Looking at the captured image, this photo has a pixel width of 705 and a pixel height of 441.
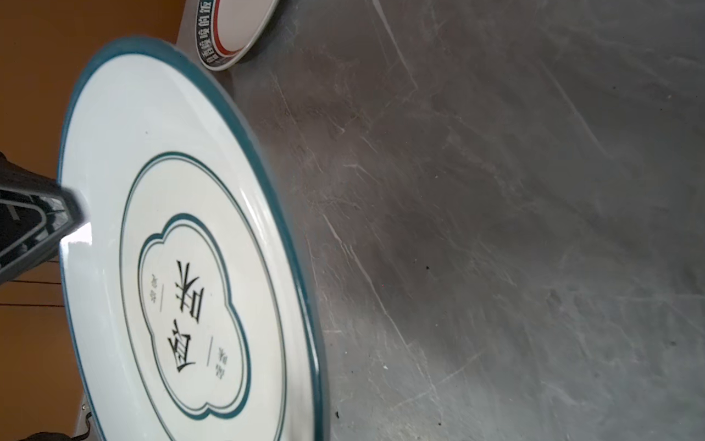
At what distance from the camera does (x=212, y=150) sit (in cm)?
10.6

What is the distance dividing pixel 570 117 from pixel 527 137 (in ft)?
0.071

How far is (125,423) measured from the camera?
169 millimetres

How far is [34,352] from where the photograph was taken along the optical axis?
1.961 feet

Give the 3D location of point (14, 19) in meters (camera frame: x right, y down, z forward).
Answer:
(-0.460, -0.253, 0.512)

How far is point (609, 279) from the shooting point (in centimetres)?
17.4

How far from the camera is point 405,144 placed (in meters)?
0.266

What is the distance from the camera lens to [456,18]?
258mm

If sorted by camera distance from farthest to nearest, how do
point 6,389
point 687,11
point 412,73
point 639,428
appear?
1. point 6,389
2. point 412,73
3. point 687,11
4. point 639,428

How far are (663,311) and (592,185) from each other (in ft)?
0.200

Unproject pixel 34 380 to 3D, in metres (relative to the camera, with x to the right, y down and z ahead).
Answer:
(-0.547, 0.258, 0.604)

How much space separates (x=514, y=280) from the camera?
0.659ft

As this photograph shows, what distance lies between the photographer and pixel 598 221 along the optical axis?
0.594 feet

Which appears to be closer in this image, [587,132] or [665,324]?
[665,324]

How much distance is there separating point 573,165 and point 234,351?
0.594 feet

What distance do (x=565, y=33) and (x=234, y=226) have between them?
0.666 feet

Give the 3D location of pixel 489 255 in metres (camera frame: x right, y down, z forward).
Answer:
(0.078, 0.019, 0.212)

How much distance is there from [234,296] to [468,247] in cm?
15.0

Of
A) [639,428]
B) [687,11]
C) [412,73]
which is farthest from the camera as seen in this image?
[412,73]

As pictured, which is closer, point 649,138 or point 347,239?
point 649,138

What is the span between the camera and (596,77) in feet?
0.640

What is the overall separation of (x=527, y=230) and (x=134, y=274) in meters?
0.195

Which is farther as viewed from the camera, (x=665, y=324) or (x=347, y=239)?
(x=347, y=239)
